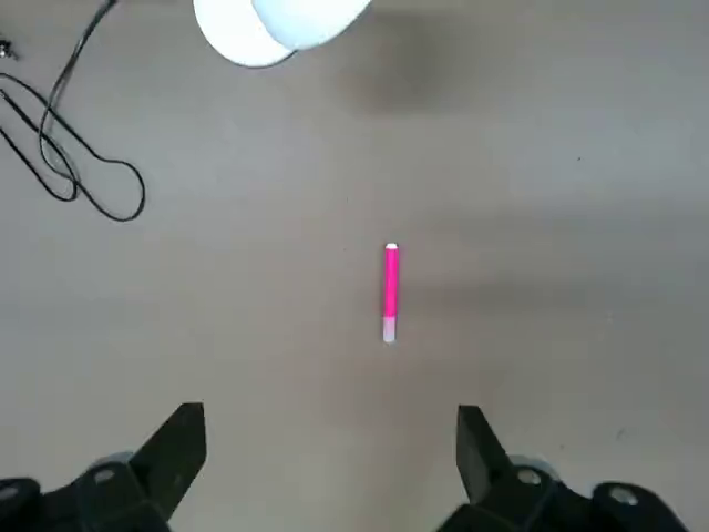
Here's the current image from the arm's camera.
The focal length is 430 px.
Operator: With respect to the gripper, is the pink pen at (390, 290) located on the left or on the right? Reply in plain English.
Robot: To grasp the pink pen at (390, 290), the jaws have to slide right.
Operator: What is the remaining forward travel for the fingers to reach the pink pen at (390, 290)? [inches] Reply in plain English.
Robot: The fingertips would come level with the pink pen at (390, 290) after a forward move of 16.3 in.
